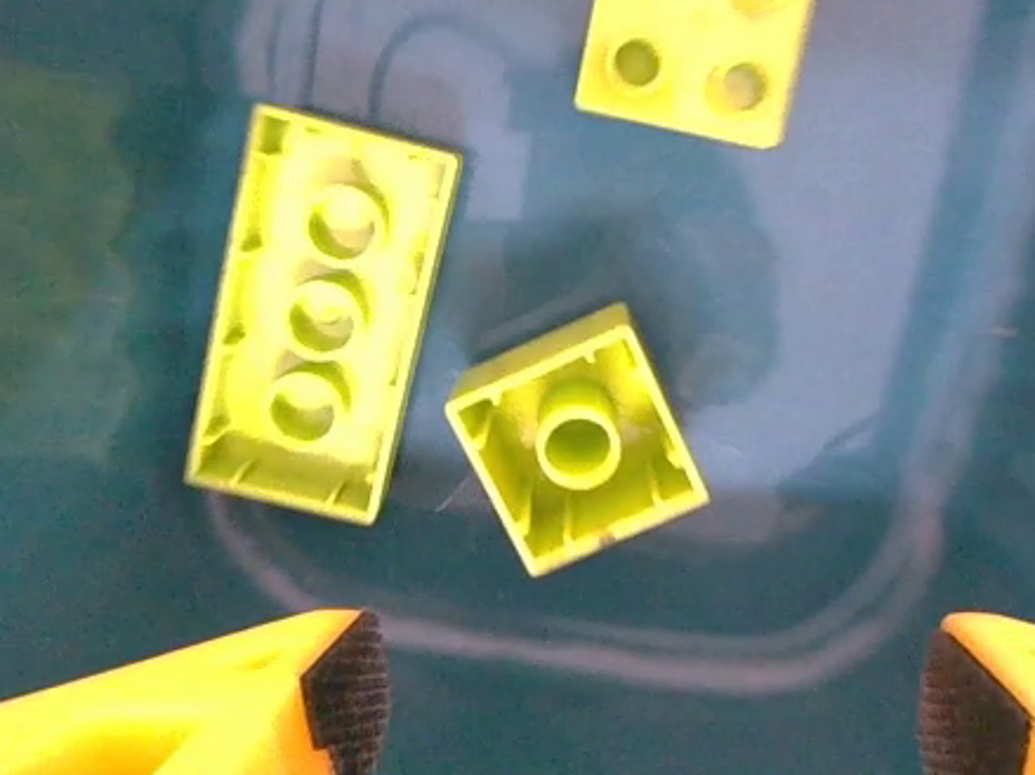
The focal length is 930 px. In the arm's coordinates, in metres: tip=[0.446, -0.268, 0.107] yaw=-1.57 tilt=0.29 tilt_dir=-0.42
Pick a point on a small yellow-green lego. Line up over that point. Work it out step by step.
Small yellow-green lego: pixel (567, 429)
Where the gripper would land: (613, 467)
Offset right in the picture ≈ -0.007 m
Offset up in the picture ≈ 0.005 m
Picture right, in the arm's axes = (cos(yaw), sin(yaw)) = (cos(-1.57), sin(-1.57)) = (0.001, -1.000)
Picture up, in the arm's axes = (-sin(yaw), cos(yaw)) = (1.000, 0.001)
Move = offset right * picture right + offset up * picture up = -0.007 * (0.001, -1.000) + 0.005 * (1.000, 0.001) = (0.005, 0.007) m
Goal = tip + move = (0.446, -0.268) + (0.005, 0.007) = (0.451, -0.261) m
Distance to move = sqrt(0.005^2 + 0.007^2) = 0.009 m
Lined up before the move (within 0.02 m)? 0.009 < 0.02, so yes
